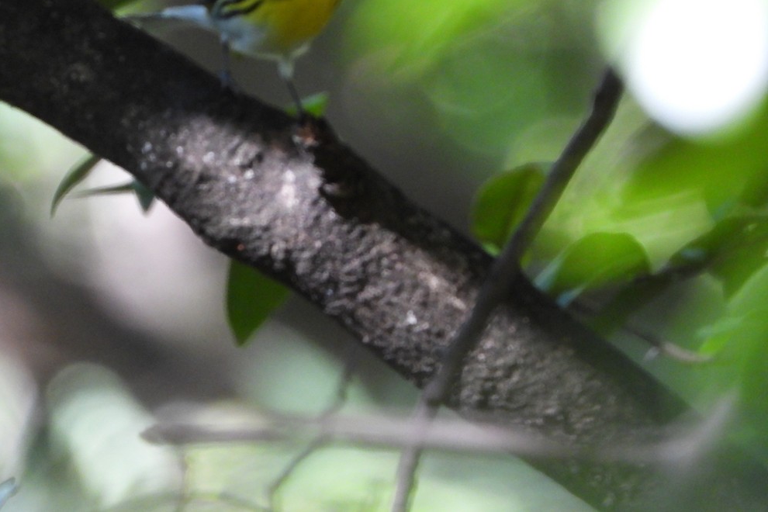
what depth is the green leaf near (x=595, y=264) at
1: 75 millimeters
2: 642 millimeters
3: 314 millimeters
4: 153 millimeters
=> 2
Quick check: how far is point (x=663, y=82) from the green leaf near (x=595, y=264)?
1: 839 millimeters
2: 428 millimeters
3: 219 millimeters
=> 3
What is the distance between the camera and the thin twig near (x=439, y=438)?
1: 498 millimeters
2: 776 millimeters
=> 1
Camera distance of point (x=663, y=82)?
1: 691 millimeters
2: 273 millimeters
3: 434 millimeters
4: 172 millimeters
=> 3
Would you say point (x=629, y=296) lies more than 300 millimeters from where the camera is?
1: No
2: Yes
=> 2
From the camera, how far is point (x=713, y=81)?
1: 707 millimeters
2: 1160 millimeters
3: 431 millimeters
=> 3
Estimate the distance from the camera to point (x=102, y=121).
1: 1492 millimeters
2: 701 millimeters
3: 329 millimeters
4: 3176 millimeters
=> 2
Say how far the thin twig near (x=439, y=438) is from point (x=629, y=296).
1: 1245 millimeters
2: 192 millimeters
3: 358 millimeters
4: 668 millimeters
=> 2
